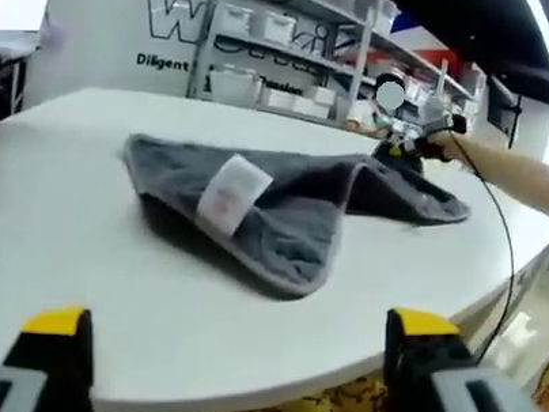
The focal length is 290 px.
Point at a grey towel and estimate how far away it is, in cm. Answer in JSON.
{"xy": [287, 239], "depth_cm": 19.2}
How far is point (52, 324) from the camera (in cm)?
7.7
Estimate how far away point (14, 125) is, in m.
0.362
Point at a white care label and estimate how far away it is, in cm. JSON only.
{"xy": [235, 188], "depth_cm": 17.2}
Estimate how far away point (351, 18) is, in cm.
237.7
